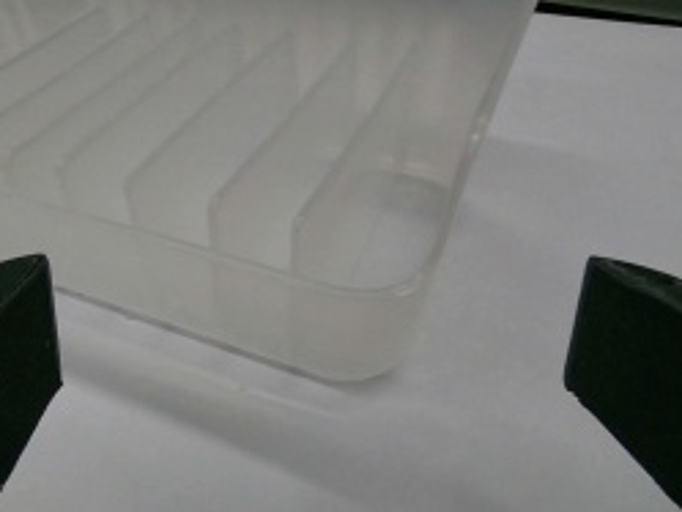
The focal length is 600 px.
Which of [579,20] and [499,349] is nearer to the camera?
[499,349]

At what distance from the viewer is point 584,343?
0.097 m

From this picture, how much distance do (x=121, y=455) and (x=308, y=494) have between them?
0.058 meters

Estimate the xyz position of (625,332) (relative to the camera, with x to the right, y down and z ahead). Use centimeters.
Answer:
(3.9, 1.1, 8.9)

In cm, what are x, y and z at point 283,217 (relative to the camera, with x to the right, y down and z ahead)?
(-2.1, -1.3, 20.7)

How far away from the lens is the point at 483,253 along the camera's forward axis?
24.7 centimetres

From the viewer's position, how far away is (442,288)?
0.758 ft

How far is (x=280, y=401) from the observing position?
0.628 feet

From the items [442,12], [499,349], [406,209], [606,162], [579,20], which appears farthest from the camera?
[579,20]

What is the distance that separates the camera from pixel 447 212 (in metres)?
0.150

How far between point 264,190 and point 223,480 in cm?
8.9

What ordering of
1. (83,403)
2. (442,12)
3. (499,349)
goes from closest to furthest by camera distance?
(83,403)
(499,349)
(442,12)

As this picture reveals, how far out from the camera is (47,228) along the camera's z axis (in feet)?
0.604

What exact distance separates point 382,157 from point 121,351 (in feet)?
0.393

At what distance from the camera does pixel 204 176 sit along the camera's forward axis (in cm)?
20.8

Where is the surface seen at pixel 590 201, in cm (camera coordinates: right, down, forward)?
(10.6, -2.4, 27.4)

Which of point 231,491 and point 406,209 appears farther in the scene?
point 406,209

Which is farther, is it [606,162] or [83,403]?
[606,162]

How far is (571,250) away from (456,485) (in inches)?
4.59

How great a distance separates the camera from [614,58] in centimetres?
37.8

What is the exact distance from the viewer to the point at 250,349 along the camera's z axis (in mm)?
193

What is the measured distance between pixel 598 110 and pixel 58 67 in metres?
0.270
